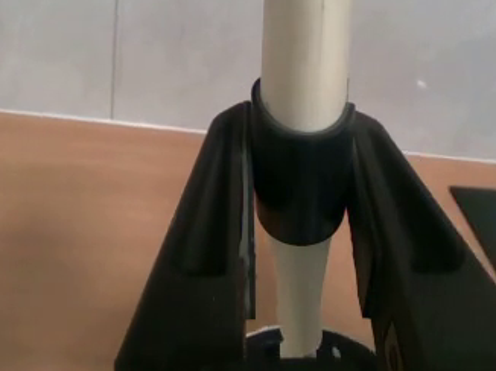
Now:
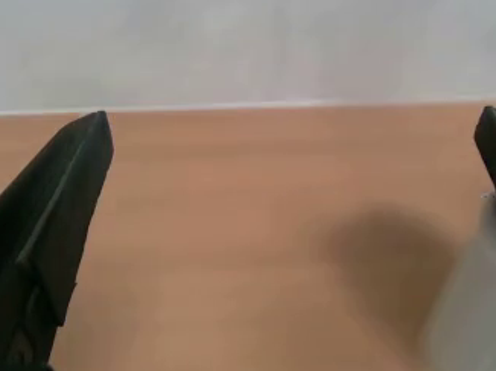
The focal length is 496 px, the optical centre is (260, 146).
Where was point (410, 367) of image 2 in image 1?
out of view
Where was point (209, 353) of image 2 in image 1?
out of view
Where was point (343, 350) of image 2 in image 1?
out of view
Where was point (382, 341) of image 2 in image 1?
out of view
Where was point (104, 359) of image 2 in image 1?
out of view
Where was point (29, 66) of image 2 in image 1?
out of view
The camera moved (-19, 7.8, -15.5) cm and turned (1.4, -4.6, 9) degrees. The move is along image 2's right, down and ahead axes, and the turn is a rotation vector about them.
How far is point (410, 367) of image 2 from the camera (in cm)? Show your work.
Same point in image 1: out of view, so can't triangulate
Depth by eye: about 47.6 cm
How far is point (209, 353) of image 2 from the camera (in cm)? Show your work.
Same point in image 1: out of view, so can't triangulate
Depth by eye: about 47.9 cm
